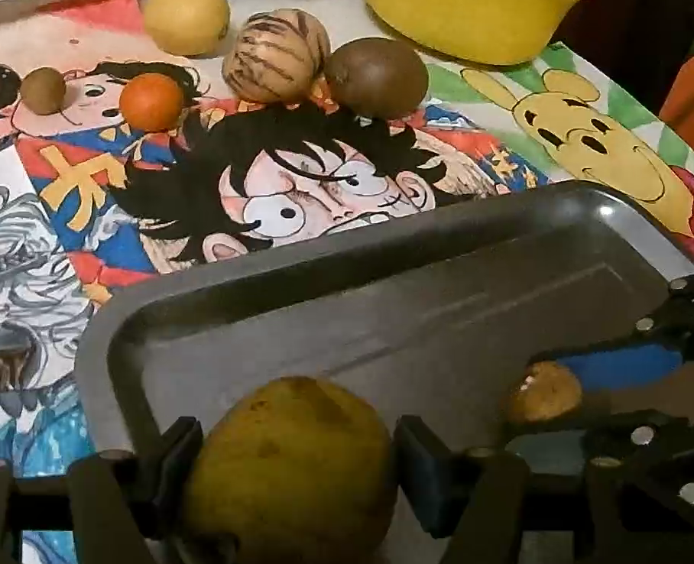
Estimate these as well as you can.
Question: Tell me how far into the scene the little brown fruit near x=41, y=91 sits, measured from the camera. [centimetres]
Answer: 26 centimetres

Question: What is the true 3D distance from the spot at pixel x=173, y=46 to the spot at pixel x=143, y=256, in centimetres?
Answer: 19 centimetres

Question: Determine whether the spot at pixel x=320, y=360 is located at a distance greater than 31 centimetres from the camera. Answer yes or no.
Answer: no

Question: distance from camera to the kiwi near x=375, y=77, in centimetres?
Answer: 32 centimetres

